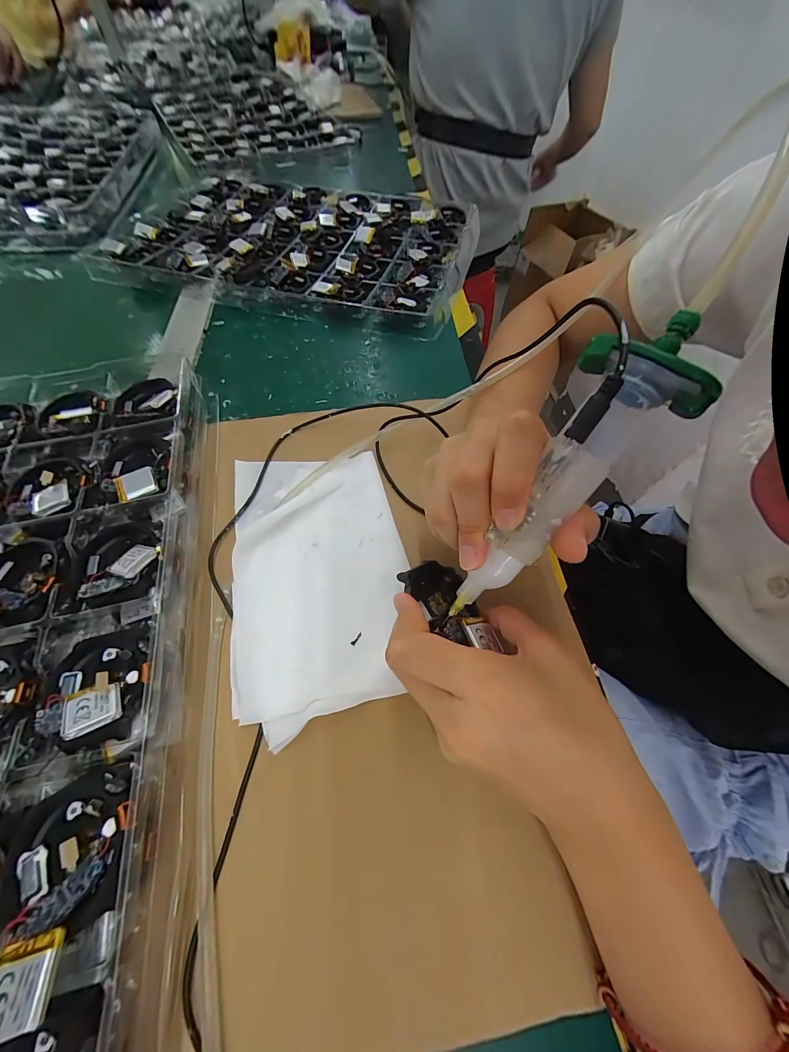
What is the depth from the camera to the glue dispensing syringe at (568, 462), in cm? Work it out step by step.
Opposite edges: (449, 611), (716, 376)
Real size across the view ≈ 15.0 cm
Size in the image = √((716 - 449)² + (611 - 376)²) = 356 px
Focal length ≈ 340 px
Depth = focal length · real size / size in the image = 340 · 15.0 / 356 = 14.3 cm
